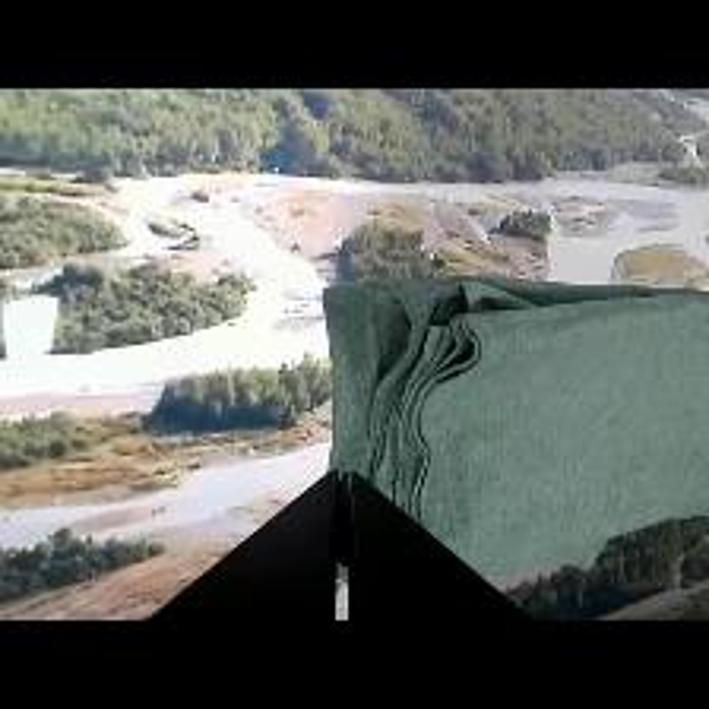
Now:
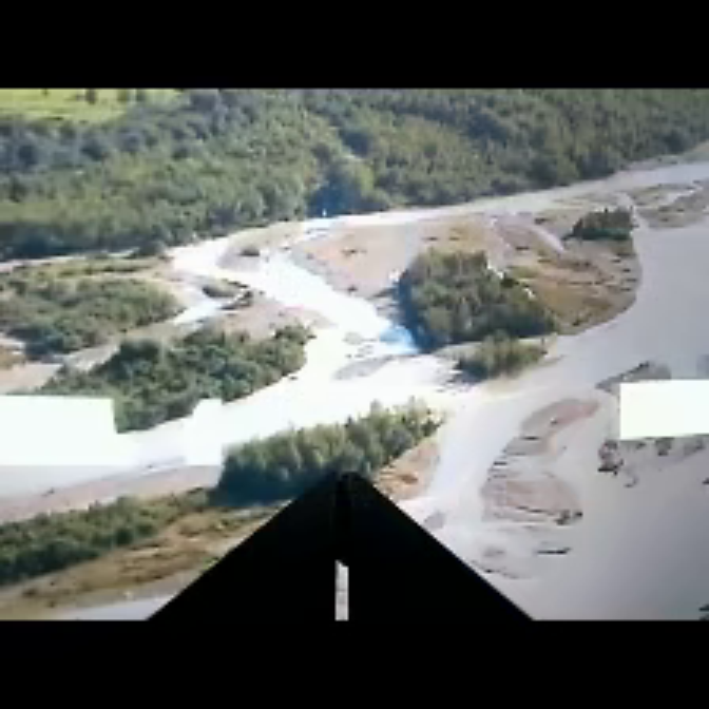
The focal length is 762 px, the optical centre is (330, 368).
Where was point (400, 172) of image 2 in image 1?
[354, 142]
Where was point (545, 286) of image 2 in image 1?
[468, 272]
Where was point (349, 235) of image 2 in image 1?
[298, 196]
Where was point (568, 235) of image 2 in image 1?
[494, 229]
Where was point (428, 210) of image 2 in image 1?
[375, 184]
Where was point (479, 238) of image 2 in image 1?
[417, 219]
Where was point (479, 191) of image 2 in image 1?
[423, 174]
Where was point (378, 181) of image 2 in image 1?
[332, 148]
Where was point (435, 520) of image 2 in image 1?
hidden
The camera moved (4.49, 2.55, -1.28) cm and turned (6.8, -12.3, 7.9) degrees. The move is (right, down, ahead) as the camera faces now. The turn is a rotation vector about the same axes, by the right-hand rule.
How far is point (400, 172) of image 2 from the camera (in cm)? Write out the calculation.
Match in image 1: (354, 142)
Lens distortion: small
Corrected for the turn = (354, 142) rotated by (-6.8, 12.3, -7.9) degrees = (493, 221)
Disparity in x = 493 − 400 = 93 px
Pixels from centre = 493 − 330 = 163 px
Depth = (focal length × move right − pixels from centre × move ahead) ÷ disparity = (762 × 4.49 − 163 × (-1.28)) ÷ 93 = (3421.38 − (-208.64)) ÷ 93 = 3630.02 ÷ 93 = 39.0 cm
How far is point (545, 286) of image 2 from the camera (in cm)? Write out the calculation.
Match in image 1: (468, 272)
Lens distortion: small
Corrected for the turn = (468, 272) rotated by (-6.8, 12.3, -7.9) degrees = (635, 329)
Disparity in x = 635 − 545 = 90 px
Pixels from centre = 635 − 330 = 305 px
Depth = (focal length × move right − pixels from centre × move ahead) ÷ disparity = (762 × 4.49 − 305 × (-1.28)) ÷ 90 = (3421.38 − (-390.4)) ÷ 90 = 3811.78 ÷ 90 = 42.4 cm
